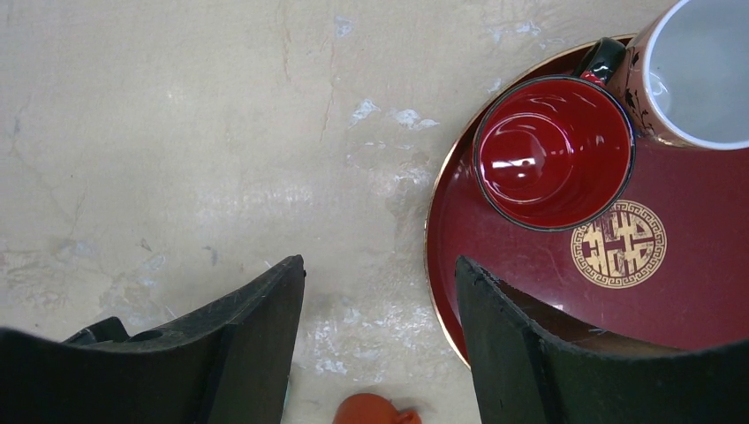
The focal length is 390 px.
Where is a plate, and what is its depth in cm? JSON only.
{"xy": [707, 299], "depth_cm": 29.5}
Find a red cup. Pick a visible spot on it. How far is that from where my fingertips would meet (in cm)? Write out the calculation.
Where the fingertips would meet: at (376, 285), depth ≈ 14.8 cm
Red cup: at (554, 150), depth ≈ 29.3 cm
Forward = object depth - fingertip depth = 29.3 - 14.8 = 14.5 cm
Right of the fingertips ≈ 13.4 cm
Down from the fingertips ≈ -7.7 cm
Total distance = √(forward² + right² + down²) = √(14.5² + 13.4² + (-7.7)²) = 21.2 cm
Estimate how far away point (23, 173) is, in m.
0.375
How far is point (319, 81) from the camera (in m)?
0.322
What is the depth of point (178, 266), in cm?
36.2
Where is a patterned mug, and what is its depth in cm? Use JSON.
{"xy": [707, 71], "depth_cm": 22.8}
